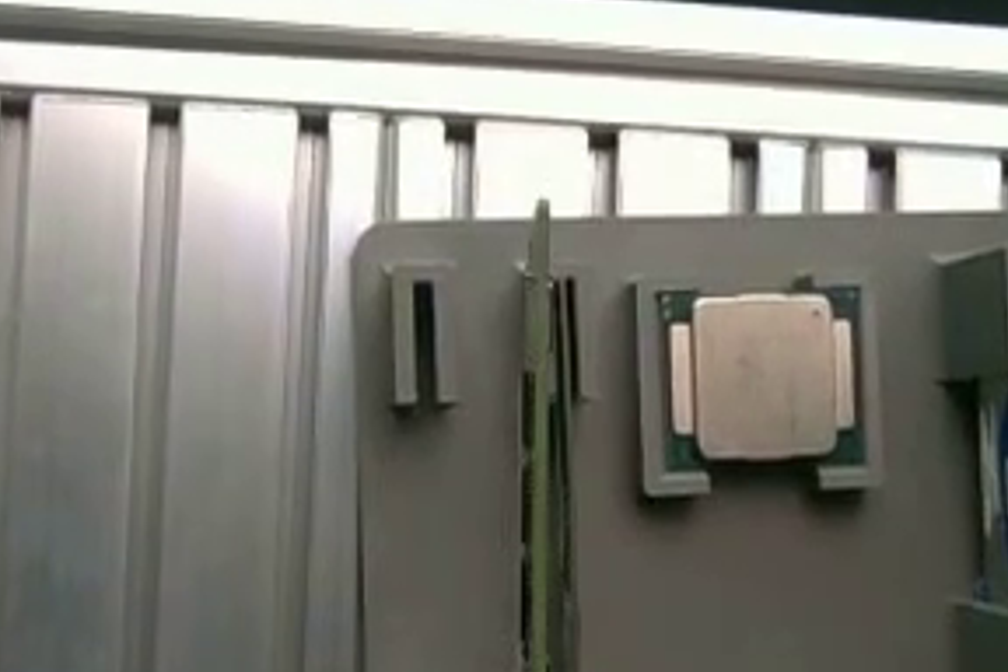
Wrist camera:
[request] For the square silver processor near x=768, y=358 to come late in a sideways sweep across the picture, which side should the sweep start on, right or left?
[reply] left
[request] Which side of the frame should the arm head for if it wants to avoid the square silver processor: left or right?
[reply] left
